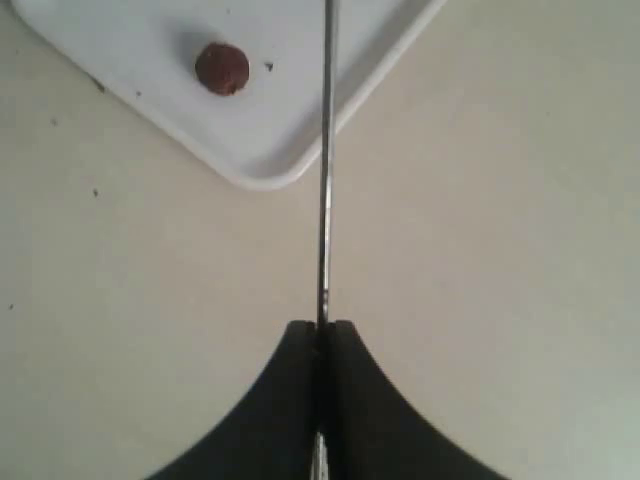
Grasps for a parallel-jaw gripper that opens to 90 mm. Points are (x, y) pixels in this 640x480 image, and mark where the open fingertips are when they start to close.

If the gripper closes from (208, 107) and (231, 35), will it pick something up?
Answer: Yes

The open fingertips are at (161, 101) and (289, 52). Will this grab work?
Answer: Yes

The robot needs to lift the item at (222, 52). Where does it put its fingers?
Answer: [[182, 91], [265, 53]]

